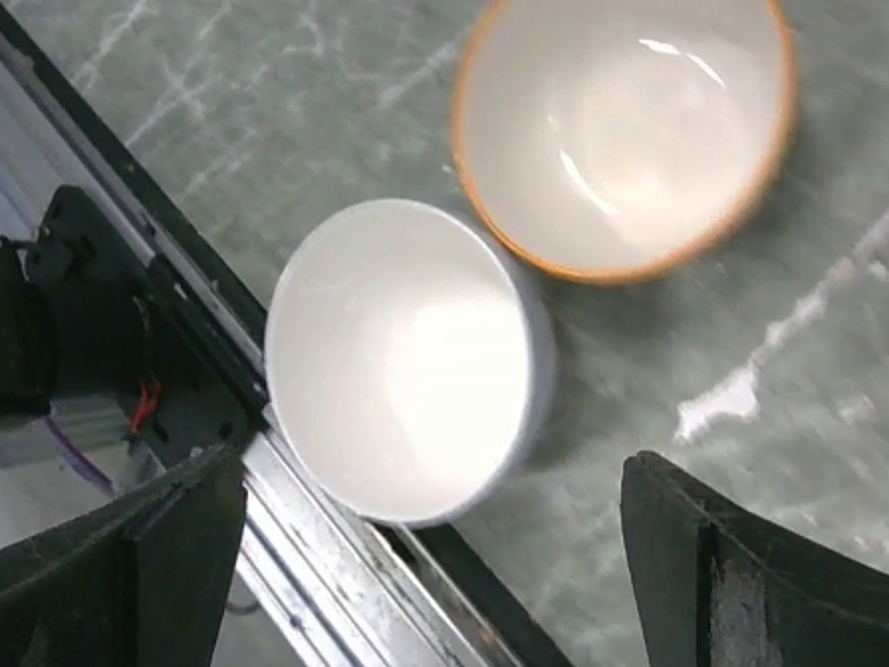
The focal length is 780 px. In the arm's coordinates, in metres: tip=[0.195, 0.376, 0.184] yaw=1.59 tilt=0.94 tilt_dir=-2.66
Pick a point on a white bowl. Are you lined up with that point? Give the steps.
White bowl: pixel (409, 336)
Where the gripper would land, going straight down: (687, 388)
Offset right in the image ≈ -0.104 m
Offset up in the image ≈ 0.018 m
Image right, in the arm's axes = (cos(yaw), sin(yaw)) = (cos(1.59), sin(1.59)) = (-0.019, 1.000)
Image up, in the arm's axes = (-sin(yaw), cos(yaw)) = (-1.000, -0.019)
Move = offset right · image right + offset up · image up = -0.104 · (-0.019, 1.000) + 0.018 · (-1.000, -0.019) = (-0.016, -0.104) m
Target = tip + move = (0.195, 0.376) + (-0.016, -0.104) = (0.179, 0.272) m
Length of the move = √((-0.016)² + (-0.104)²) = 0.105 m
Lined up (within 0.02 m)? 0.105 ≥ 0.02, so no
